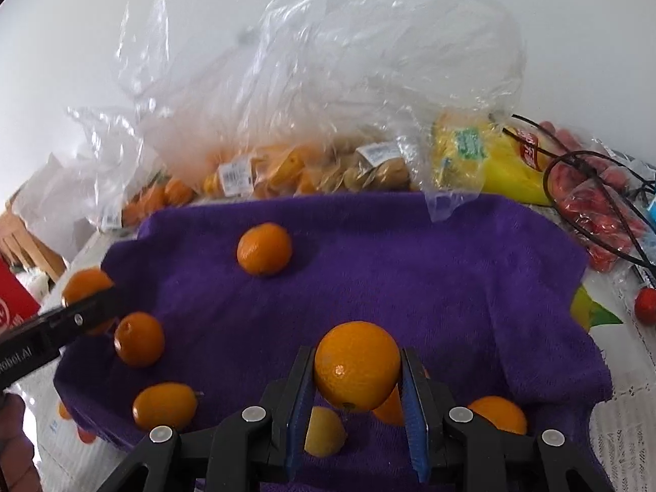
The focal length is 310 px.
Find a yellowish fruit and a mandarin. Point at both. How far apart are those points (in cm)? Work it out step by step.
Yellowish fruit: pixel (324, 431), depth ≈ 12.8 cm
Mandarin: pixel (264, 248), depth ≈ 21.4 cm
Gap across the image ≈ 10.4 cm
Depth gap = 21.4 - 12.8 = 8.6 cm
Distance = sqrt(gap across the image^2 + depth gap^2) = sqrt(10.4^2 + 8.6^2) = 13.5 cm
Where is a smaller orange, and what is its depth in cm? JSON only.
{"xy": [357, 365], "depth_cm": 10.0}
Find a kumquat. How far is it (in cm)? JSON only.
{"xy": [165, 405], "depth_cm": 13.4}
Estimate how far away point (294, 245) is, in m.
0.250
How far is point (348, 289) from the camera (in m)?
0.212
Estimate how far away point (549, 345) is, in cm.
12.4
